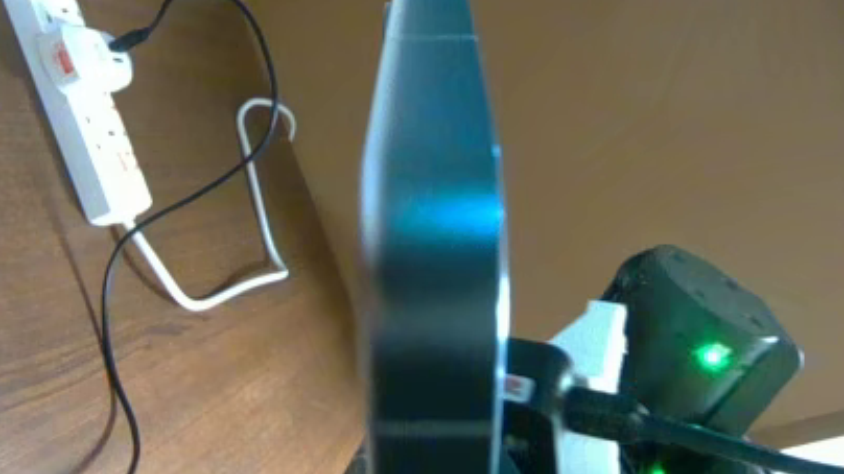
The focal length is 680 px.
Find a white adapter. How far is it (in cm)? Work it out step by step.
Pixel: (82, 72)
Opposite edges: (43, 109), (130, 77)
Apparent span = √((130 - 43)² + (109 - 77)²) = 93 px
True span ≈ 6.9 cm
Depth = focal length × true span / apparent span = 680 × 6.9 / 93 = 50.5 cm
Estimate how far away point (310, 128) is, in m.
0.982
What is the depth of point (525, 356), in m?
0.193
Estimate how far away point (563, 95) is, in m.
0.875
